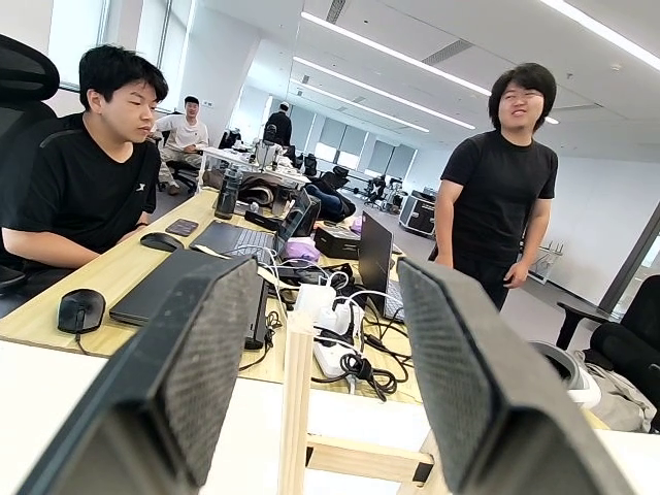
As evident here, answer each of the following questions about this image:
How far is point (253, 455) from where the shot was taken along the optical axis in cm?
37.5

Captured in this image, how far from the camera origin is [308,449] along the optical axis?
254 mm

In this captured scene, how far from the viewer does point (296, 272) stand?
924mm

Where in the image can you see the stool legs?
(298,403)

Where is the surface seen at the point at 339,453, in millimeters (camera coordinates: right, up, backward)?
(10, -163, -258)

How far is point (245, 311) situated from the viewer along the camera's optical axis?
0.092 metres

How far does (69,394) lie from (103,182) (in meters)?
0.756

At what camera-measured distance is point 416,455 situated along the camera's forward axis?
27.2cm

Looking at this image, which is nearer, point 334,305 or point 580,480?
point 580,480

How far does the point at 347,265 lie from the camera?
1.044 meters

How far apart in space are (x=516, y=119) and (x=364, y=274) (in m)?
0.857

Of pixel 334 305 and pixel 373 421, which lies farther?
pixel 334 305

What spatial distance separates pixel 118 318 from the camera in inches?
20.39

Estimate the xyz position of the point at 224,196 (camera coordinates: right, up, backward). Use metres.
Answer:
(-0.429, 0.246, -1.297)

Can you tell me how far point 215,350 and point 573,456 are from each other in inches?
2.60

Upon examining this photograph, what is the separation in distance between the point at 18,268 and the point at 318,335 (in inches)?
31.70

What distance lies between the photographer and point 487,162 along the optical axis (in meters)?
1.295

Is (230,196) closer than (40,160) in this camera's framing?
No
